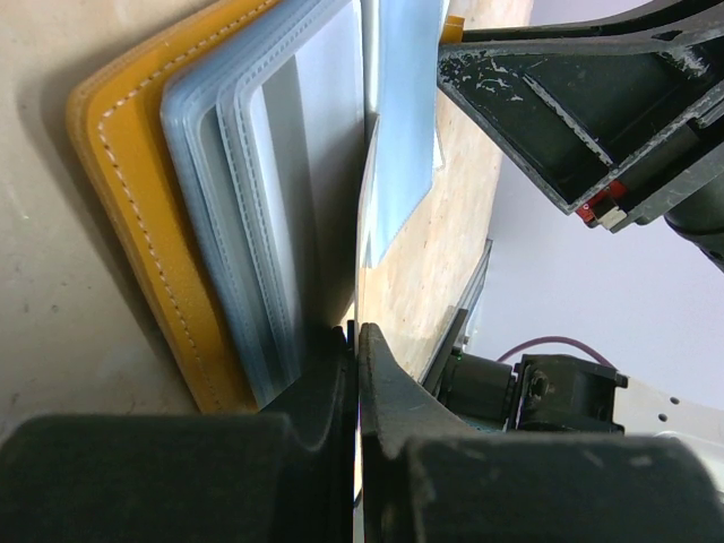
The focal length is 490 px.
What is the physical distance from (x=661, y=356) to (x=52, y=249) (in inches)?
31.08

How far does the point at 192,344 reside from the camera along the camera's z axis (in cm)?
9.2

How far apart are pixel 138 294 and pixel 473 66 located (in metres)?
0.150

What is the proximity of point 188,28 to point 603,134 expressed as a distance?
163 millimetres

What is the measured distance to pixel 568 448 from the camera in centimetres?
3.2

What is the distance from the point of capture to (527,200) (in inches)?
26.49

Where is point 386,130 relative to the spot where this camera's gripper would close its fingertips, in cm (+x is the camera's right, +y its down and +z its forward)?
(0.9, -6.2, -0.2)

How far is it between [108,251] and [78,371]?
19 mm

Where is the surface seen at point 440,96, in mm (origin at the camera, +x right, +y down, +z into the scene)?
(40, -89, 249)

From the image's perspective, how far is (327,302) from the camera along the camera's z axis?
13.2cm

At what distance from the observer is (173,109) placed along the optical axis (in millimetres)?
69

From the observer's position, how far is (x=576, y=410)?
0.400 meters

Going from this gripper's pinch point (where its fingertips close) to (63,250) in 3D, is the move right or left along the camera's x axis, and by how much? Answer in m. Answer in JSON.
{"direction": "left", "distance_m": 0.040}

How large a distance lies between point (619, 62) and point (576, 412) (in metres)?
0.306

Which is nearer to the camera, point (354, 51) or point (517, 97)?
point (354, 51)

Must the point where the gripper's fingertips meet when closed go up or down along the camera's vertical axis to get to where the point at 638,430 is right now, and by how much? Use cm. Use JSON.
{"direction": "down", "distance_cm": 10.7}

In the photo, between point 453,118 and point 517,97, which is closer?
point 517,97

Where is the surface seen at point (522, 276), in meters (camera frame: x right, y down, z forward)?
(0.237, 0.007, 0.726)

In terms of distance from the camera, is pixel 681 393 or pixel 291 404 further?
pixel 681 393

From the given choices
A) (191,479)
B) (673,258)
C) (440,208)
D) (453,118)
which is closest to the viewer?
(191,479)

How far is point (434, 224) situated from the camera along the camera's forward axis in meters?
0.313

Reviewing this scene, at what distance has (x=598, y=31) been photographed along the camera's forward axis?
192 mm

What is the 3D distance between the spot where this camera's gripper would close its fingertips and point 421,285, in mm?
172

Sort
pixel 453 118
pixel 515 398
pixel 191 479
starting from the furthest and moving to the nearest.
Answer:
1. pixel 515 398
2. pixel 453 118
3. pixel 191 479

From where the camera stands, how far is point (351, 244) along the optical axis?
14.2 cm

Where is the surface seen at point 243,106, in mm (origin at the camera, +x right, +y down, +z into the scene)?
(-18, -25, 75)

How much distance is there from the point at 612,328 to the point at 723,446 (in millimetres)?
341
